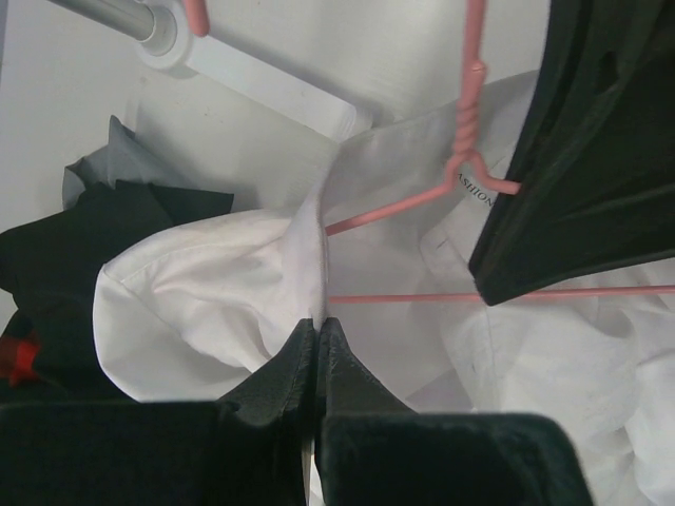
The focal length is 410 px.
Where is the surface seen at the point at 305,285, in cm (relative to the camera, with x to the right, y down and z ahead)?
(-1.4, 1.1, 15.3)

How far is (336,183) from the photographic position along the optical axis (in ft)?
0.544

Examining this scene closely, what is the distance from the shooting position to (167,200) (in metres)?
0.334

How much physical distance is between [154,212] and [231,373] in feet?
0.540

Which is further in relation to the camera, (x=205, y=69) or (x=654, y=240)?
(x=205, y=69)

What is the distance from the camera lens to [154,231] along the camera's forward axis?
32.2 centimetres

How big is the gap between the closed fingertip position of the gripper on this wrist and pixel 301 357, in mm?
47

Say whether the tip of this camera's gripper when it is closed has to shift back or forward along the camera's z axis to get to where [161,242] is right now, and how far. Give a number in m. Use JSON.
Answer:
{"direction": "forward", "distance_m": 0.061}

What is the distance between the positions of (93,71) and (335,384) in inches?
16.57

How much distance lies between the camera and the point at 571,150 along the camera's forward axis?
0.359ft

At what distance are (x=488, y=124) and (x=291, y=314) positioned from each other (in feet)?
0.478

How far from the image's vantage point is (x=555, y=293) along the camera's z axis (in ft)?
0.720

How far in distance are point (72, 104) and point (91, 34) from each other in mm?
69

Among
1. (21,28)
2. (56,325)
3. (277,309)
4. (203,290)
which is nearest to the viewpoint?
(277,309)

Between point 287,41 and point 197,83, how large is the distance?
0.088 m

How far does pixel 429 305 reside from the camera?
25.5 centimetres

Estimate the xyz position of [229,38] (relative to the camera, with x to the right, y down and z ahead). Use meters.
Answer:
(-0.091, -0.175, 0.326)

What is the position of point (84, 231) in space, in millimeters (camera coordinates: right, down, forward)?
(-212, -21, 335)

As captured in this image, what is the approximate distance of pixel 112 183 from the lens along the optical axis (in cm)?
36.1

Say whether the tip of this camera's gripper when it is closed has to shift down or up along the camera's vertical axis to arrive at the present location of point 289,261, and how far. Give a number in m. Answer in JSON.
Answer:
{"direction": "up", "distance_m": 0.023}

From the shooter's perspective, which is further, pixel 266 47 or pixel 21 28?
pixel 21 28

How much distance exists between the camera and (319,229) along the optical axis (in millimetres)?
157

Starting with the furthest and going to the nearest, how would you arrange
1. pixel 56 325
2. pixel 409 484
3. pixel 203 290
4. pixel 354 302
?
pixel 56 325 → pixel 354 302 → pixel 203 290 → pixel 409 484

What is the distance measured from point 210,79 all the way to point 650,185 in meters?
0.325

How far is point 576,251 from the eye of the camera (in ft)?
0.433

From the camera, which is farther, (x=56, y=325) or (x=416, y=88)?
(x=56, y=325)

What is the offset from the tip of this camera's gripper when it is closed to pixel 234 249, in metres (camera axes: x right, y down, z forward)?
(-0.044, -0.028, 0.052)
